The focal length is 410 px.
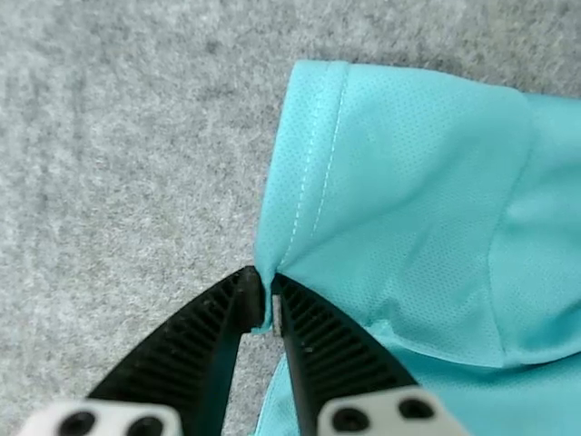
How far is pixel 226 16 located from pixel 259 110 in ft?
0.10

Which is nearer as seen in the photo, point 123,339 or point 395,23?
point 395,23

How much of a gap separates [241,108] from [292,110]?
0.074ft

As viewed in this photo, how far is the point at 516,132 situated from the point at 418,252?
0.158 ft

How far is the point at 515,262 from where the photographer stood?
0.472 feet

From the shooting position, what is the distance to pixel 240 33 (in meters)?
0.13

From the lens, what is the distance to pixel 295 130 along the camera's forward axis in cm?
12.3

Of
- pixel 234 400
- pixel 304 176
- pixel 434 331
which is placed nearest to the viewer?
pixel 304 176

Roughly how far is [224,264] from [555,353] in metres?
0.12

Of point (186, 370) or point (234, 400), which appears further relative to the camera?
point (234, 400)

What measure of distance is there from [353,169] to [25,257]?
0.412 ft

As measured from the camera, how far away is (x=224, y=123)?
0.455 ft

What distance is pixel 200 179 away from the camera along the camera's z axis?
0.478ft

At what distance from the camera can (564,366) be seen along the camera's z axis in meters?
0.15

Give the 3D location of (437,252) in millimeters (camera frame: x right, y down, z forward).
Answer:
(55, 14, 143)

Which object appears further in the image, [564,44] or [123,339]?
[123,339]

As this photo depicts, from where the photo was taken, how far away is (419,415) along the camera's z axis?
0.08 metres

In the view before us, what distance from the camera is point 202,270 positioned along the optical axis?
0.16 meters

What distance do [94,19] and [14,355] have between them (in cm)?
13.8

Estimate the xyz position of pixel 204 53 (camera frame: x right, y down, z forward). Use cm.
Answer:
(-2.3, -5.1, 13.1)

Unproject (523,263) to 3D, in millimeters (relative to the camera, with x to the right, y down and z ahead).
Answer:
(85, 17, 144)

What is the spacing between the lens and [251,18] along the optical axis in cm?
12.8

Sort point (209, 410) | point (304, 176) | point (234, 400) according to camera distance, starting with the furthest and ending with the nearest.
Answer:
point (234, 400)
point (304, 176)
point (209, 410)
